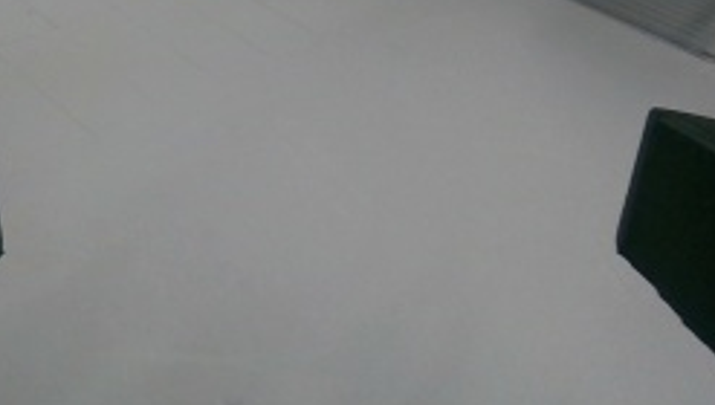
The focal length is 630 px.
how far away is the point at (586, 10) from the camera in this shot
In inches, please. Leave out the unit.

14.6

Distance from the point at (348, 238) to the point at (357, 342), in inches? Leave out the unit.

1.6

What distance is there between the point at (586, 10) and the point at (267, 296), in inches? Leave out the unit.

10.9

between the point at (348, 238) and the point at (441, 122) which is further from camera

point at (441, 122)

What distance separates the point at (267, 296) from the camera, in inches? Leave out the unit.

7.4

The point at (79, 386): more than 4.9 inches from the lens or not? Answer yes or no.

yes

